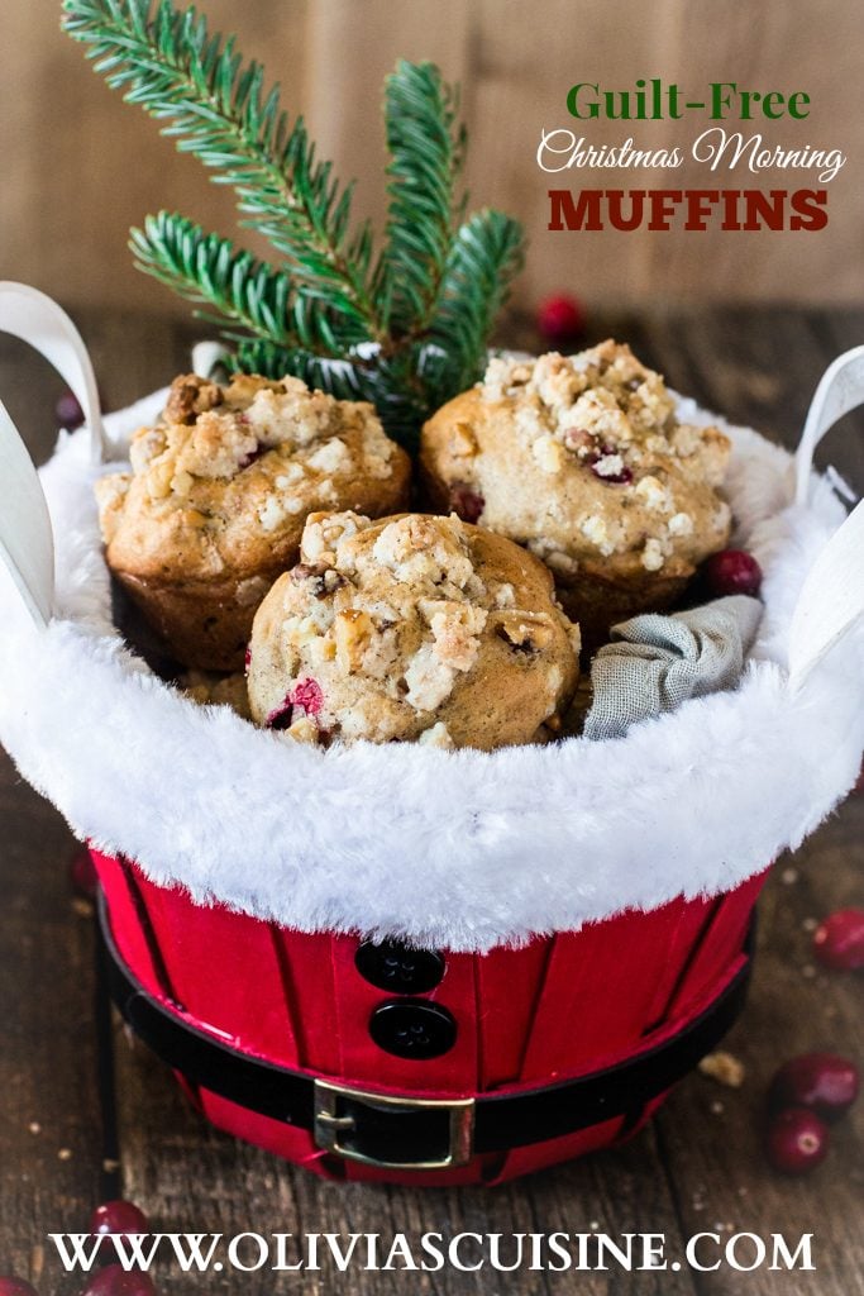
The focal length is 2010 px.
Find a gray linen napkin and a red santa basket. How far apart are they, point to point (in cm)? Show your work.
Gray linen napkin: pixel (668, 662), depth ≈ 46.6 cm
Red santa basket: pixel (425, 1029), depth ≈ 48.4 cm
Gap across the image ≈ 10.5 cm
Depth gap = 48.4 - 46.6 = 1.8 cm
Straight-line distance = √(gap across the image² + depth gap²) = √(10.5² + 1.8²) = 10.7 cm
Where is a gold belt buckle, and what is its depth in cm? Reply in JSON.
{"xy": [347, 1124], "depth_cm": 51.0}
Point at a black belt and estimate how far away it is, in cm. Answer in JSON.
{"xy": [416, 1116], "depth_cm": 50.4}
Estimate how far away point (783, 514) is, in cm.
52.6
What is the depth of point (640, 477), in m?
0.50
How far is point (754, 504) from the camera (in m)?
0.53
